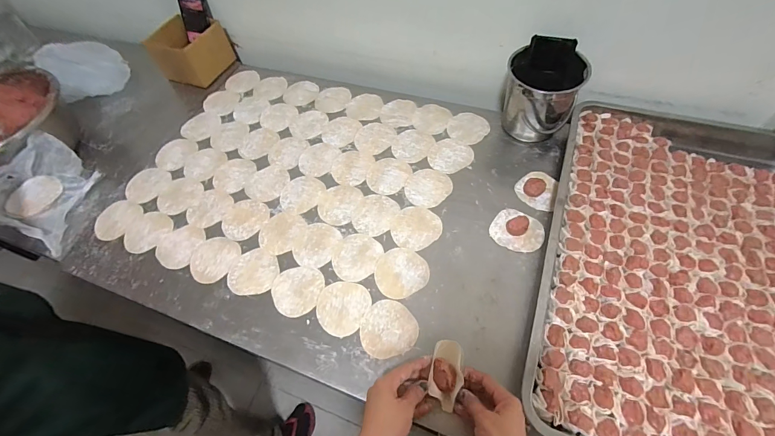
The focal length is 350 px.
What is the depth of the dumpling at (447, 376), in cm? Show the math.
Edge pixels: (455, 341), (442, 409)
Actual size: about 9.2 cm
Apparent size = sqrt((455 - 442)^2 + (409 - 341)^2) = 69 px
Depth = focal length * actual size / apparent size = 350 * 9.2 / 69 = 46.7 cm
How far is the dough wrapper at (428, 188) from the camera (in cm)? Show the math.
Edge pixels: (403, 188), (453, 188)
Actual size: about 9.2 cm
Apparent size = 453 - 403 = 50 px
Depth = focal length * actual size / apparent size = 350 * 9.2 / 50 = 64.4 cm
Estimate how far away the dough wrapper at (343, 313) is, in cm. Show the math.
Edge pixels: (342, 281), (342, 338)
Actual size: about 8.8 cm
Apparent size = 338 - 281 = 57 px
Depth = focal length * actual size / apparent size = 350 * 8.8 / 57 = 54.0 cm
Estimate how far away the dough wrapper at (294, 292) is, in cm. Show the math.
Edge pixels: (271, 287), (324, 287)
Actual size: about 8.6 cm
Apparent size = 324 - 271 = 53 px
Depth = focal length * actual size / apparent size = 350 * 8.6 / 53 = 56.8 cm
